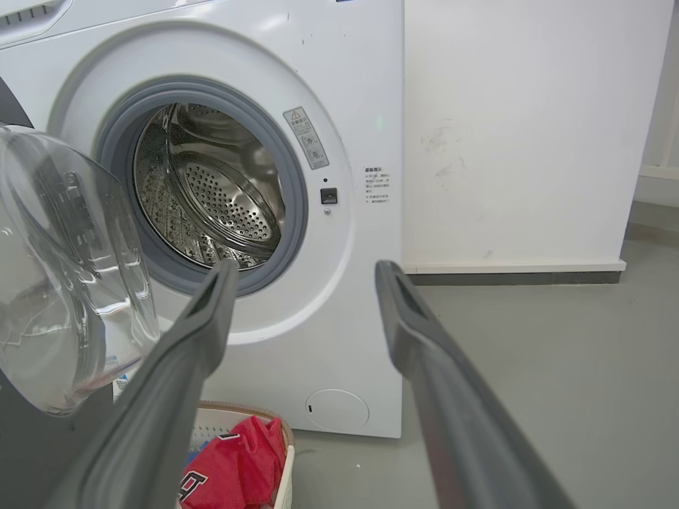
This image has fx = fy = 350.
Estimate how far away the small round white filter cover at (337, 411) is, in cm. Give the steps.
True span ≈ 11.1 cm
Opposite edges: (308, 411), (368, 411)
Span in the image = 368 − 308 = 60 px
Depth = focal length × true span / span in the image = 350 × 11.1 / 60 = 64.8 cm
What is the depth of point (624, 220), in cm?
94.4
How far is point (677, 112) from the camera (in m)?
1.086
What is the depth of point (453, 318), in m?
0.986
